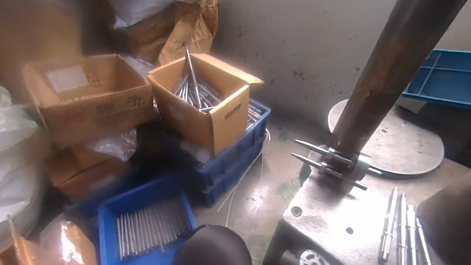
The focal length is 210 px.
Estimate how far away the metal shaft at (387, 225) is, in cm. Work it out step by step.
Opposite edges: (394, 186), (382, 264)
Real size ≈ 15.4 cm
Size in pixels = √((394 - 382)² + (264 - 186)²) = 79 px
Depth = focal length × real size / size in pixels = 210 × 15.4 / 79 = 40.9 cm
